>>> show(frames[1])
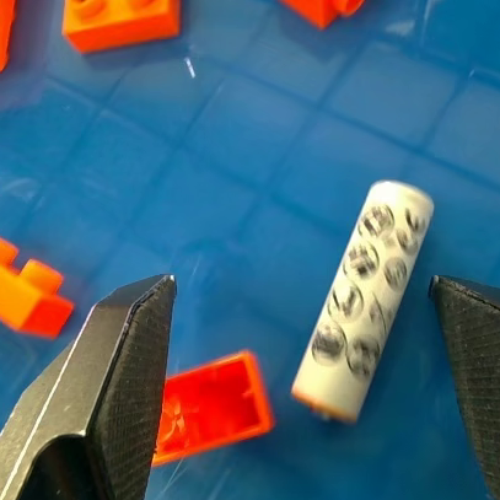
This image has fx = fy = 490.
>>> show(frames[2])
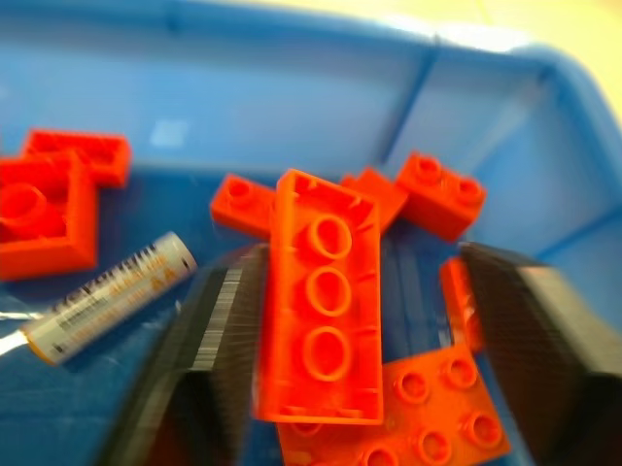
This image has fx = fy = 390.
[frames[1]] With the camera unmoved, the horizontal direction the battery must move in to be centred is left.
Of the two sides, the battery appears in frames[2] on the left.
